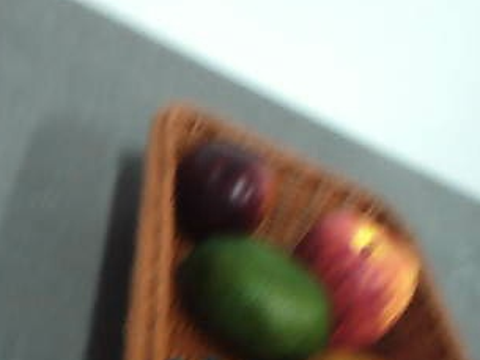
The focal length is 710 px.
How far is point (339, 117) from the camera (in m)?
0.785
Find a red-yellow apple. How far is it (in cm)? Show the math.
Location: (359, 275)
Edge pixels: (340, 209), (385, 332)
Span in the image = √((385 − 340)² + (332 − 209)²) = 131 px
Physical span ≈ 7.4 cm
Depth = focal length × physical span / span in the image = 710 × 7.4 / 131 = 40.1 cm
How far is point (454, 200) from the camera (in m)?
0.802
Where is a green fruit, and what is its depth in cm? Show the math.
Location: (255, 299)
Edge pixels: (185, 259), (326, 342)
Span in the image = √((326 − 185)² + (342 − 259)²) = 164 px
Physical span ≈ 8.3 cm
Depth = focal length × physical span / span in the image = 710 × 8.3 / 164 = 35.9 cm
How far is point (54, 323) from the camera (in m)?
0.344
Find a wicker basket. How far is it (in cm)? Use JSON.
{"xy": [151, 302], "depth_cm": 29.0}
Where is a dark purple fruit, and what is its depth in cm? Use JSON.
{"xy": [222, 189], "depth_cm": 41.1}
